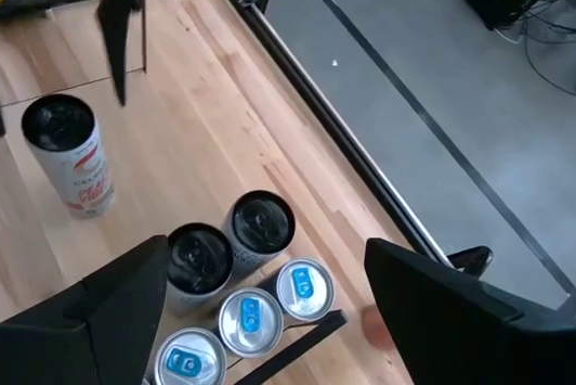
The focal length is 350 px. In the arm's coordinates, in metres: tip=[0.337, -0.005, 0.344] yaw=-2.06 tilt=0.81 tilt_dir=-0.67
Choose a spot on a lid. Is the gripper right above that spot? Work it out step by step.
Lid: pixel (251, 318)
Spot straight below the gripper: (213, 312)
Offset right in the image: about 0.029 m
Offset up in the image: about -0.005 m
Image right, in the arm's axes = (cos(yaw), sin(yaw)) = (cos(-2.06), sin(-2.06)) = (-0.470, -0.883)
Image up, in the arm's axes = (-sin(yaw), cos(yaw)) = (0.883, -0.470)
Move = offset right * image right + offset up * image up = 0.029 * (-0.470, -0.883) + (-0.005) * (0.883, -0.470) = (-0.018, -0.023) m
New position = tip + move = (0.337, -0.005) + (-0.018, -0.023) = (0.319, -0.028) m
Distance to move = sqrt((-0.018)^2 + (-0.023)^2) = 0.029 m
Lined up (within 0.02 m)? 0.029 >= 0.02, so no
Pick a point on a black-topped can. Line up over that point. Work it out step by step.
Black-topped can: pixel (259, 228)
Spot straight below the gripper: (213, 312)
Offset right in the image: about 0.033 m
Offset up in the image: about 0.062 m
Image right, in the arm's axes = (cos(yaw), sin(yaw)) = (cos(-2.06), sin(-2.06)) = (-0.470, -0.883)
Image up, in the arm's axes = (-sin(yaw), cos(yaw)) = (0.883, -0.470)
Move = offset right * image right + offset up * image up = 0.033 * (-0.470, -0.883) + 0.062 * (0.883, -0.470) = (0.039, -0.058) m
New position = tip + move = (0.337, -0.005) + (0.039, -0.058) = (0.376, -0.063) m
Distance to move = sqrt(0.039^2 + (-0.058)^2) = 0.070 m
Lined up already (within 0.02 m)? 0.070 >= 0.02, so no
